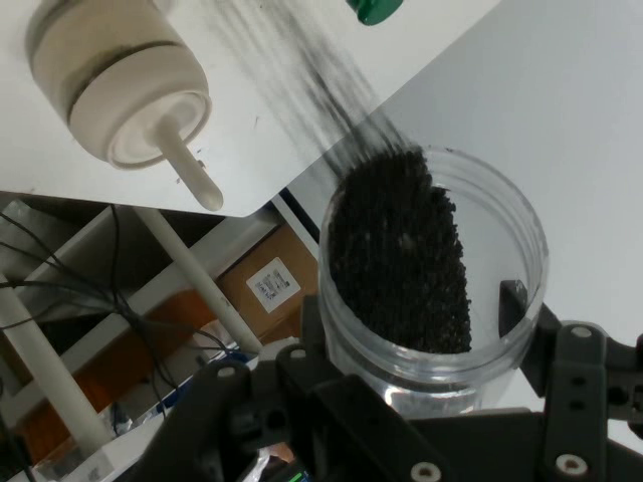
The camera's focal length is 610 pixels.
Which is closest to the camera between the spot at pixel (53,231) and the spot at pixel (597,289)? The spot at pixel (597,289)
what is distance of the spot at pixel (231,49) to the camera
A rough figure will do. 0.5 m
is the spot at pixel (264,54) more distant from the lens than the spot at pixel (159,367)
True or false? False
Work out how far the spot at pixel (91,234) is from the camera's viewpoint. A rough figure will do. 1.4 m
